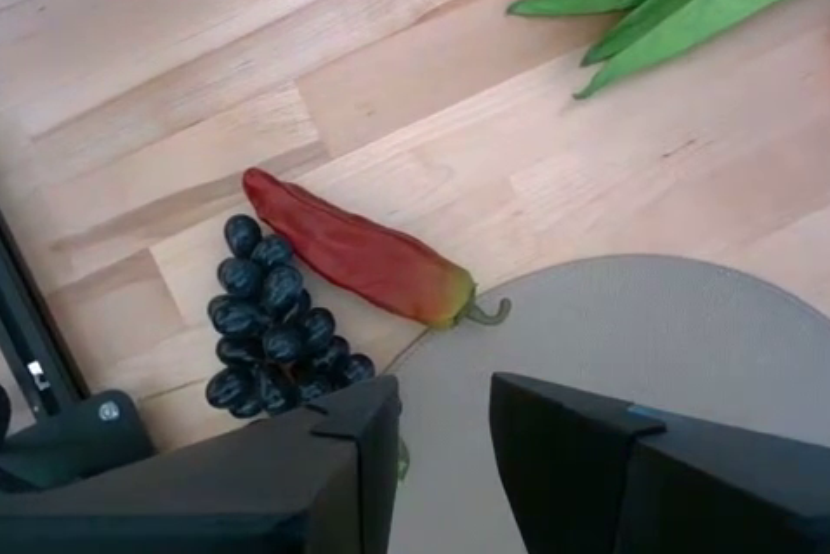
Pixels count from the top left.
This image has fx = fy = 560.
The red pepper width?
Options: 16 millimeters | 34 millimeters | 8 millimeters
34 millimeters
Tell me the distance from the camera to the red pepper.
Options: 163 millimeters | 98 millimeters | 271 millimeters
271 millimeters
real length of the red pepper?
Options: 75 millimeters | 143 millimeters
143 millimeters
